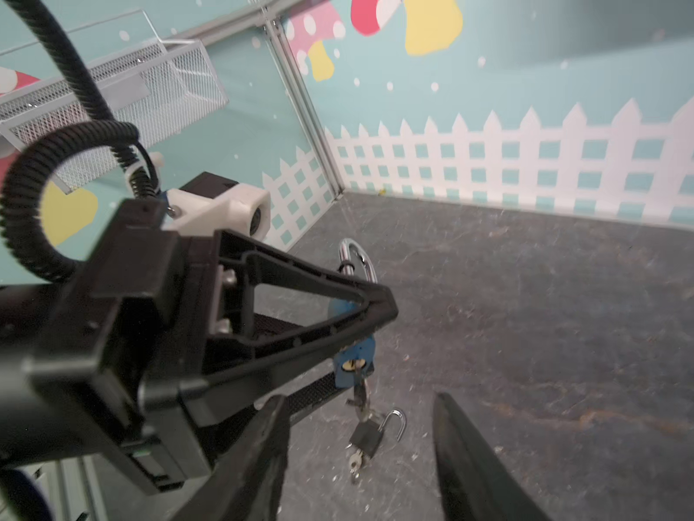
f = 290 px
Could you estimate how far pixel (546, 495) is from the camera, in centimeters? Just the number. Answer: 26.8
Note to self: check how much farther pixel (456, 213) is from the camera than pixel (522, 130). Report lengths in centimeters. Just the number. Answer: 10.7
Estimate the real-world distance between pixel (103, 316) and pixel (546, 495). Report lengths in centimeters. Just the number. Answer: 36.6
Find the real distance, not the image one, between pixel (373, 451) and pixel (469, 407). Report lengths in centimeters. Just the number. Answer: 12.1
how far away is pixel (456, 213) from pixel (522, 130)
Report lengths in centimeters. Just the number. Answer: 17.4
